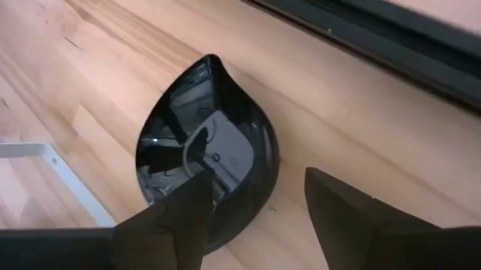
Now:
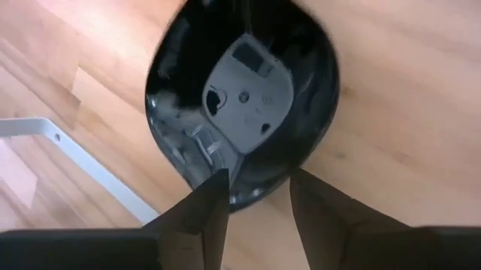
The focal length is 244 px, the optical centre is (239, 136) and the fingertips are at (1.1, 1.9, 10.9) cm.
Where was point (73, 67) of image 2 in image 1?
[76, 104]
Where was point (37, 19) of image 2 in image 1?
[51, 59]
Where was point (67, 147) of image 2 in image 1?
[61, 170]
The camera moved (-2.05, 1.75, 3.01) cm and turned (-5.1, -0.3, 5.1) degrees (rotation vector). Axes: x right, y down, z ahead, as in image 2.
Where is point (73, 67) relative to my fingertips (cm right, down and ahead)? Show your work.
Match in image 1: (76, 104)
Lens distortion: small
With the camera's turn undone = (76, 104) rotated by (5.1, 0.3, -5.1) degrees = (73, 97)
Parallax in y = 97 − 67 = 30 px
Pixels from centre = 97 − 136 = -39 px
Depth = (focal length × move down − pixels from centre × move ahead) ÷ parallax = (244 × 1.75 − (-39) × 3.01) ÷ 30 = (427 − (-117.39)) ÷ 30 = 544.39 ÷ 30 = 18.1 cm
Right of the camera ≈ -12.5 cm
Down from the camera ≈ -5.1 cm
Offset = (right, down, depth) − fingertips = (-12.5, -5.1, 18.1) − (1.1, 1.9, 10.9) = (-13.6, -7.0, 7.2) cm
Between the fingers? no
